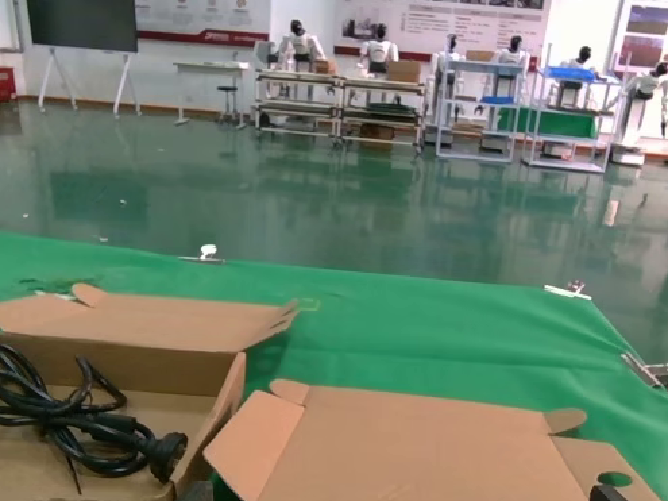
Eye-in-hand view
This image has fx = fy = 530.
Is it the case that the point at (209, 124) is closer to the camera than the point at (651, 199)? No
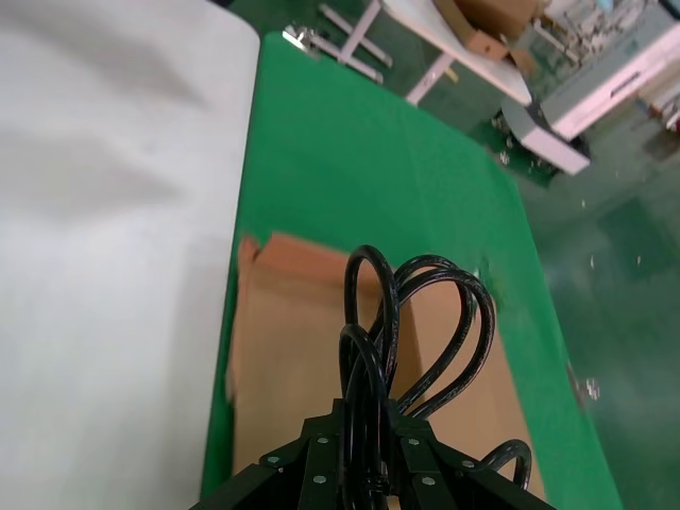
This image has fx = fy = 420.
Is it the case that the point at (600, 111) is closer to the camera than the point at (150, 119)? No
